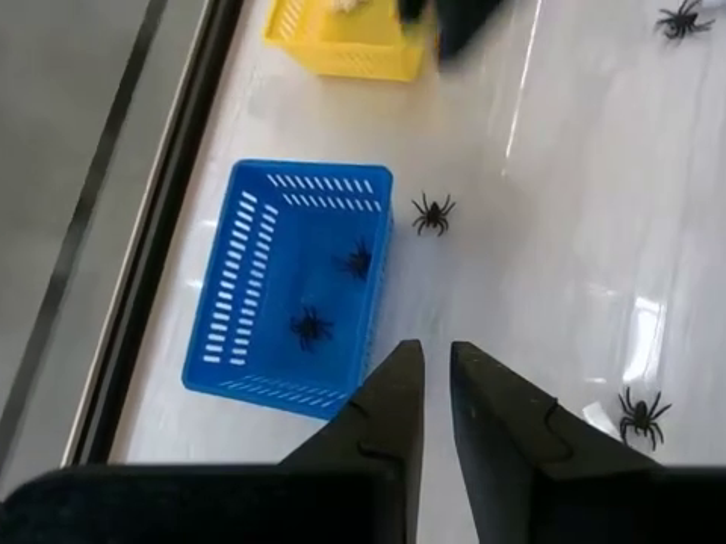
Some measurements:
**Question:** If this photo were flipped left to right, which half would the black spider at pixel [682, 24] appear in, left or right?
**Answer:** left

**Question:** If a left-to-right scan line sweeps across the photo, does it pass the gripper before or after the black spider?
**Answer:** before

